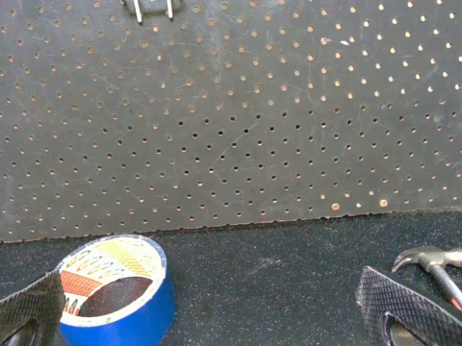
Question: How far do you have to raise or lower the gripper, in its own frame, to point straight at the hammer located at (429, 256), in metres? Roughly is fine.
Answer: 0.12m down.

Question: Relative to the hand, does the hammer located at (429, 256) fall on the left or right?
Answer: Right.

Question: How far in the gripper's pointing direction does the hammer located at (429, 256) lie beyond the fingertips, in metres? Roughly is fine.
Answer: 0.14m.

